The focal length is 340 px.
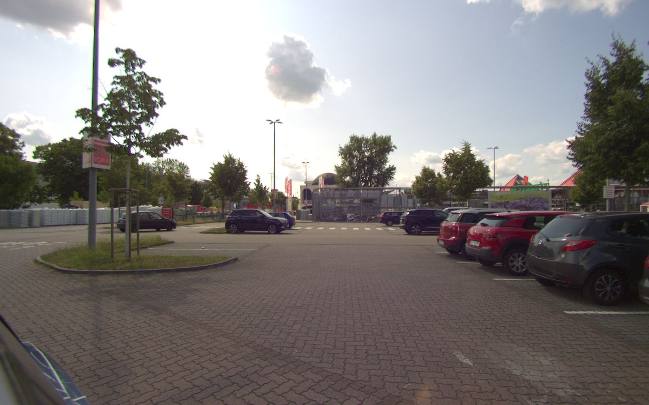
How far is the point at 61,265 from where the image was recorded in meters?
8.46

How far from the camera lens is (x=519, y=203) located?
1786 inches

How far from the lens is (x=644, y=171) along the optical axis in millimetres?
9278

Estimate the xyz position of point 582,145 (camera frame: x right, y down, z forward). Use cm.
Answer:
(886, -184, 1135)

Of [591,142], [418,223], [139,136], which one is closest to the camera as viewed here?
[139,136]

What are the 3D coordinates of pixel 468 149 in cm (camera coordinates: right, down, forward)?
(1054, -360, 2385)

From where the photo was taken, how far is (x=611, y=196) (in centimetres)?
3332

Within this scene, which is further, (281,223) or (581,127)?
(281,223)

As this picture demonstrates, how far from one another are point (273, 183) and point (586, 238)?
37544 millimetres

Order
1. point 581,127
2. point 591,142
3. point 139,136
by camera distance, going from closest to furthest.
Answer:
point 139,136
point 591,142
point 581,127

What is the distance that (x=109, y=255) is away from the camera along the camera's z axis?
32.5 ft

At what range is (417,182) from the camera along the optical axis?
113ft

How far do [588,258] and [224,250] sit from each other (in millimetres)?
11143

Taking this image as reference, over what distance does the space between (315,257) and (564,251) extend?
277 inches

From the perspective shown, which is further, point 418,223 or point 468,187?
point 468,187

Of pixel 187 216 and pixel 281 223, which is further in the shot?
pixel 187 216

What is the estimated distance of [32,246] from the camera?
47.4ft

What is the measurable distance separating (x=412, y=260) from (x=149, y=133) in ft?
27.7

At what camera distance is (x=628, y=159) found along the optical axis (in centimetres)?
959

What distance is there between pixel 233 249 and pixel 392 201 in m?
36.2

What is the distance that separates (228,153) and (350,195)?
25.0 metres

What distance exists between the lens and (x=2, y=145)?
2891 inches

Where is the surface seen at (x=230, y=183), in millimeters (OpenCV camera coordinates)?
(-6575, -1321, 24888)
